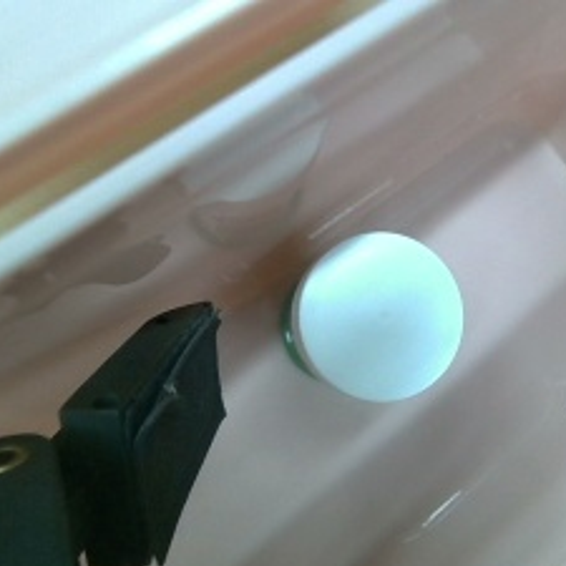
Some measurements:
Question: Test: the bottle width greater than 24 mm?
Answer: Yes

Question: What is the depth value of the bottle? I need it in mm.
Answer: 126 mm

